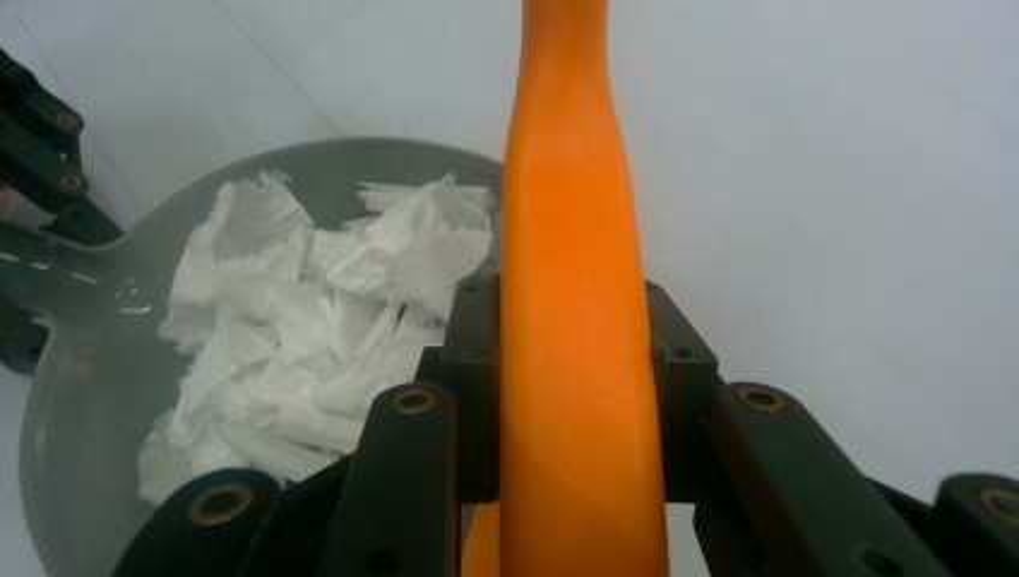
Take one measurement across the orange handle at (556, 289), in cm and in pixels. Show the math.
Physical size ≈ 2.3 cm
Opposite edges: (501, 293), (642, 284)
Size in the image = √((642 − 501)² + (293 − 284)²) = 141 px
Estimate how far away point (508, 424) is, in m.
0.08
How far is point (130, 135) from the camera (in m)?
0.25
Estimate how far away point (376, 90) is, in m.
0.25
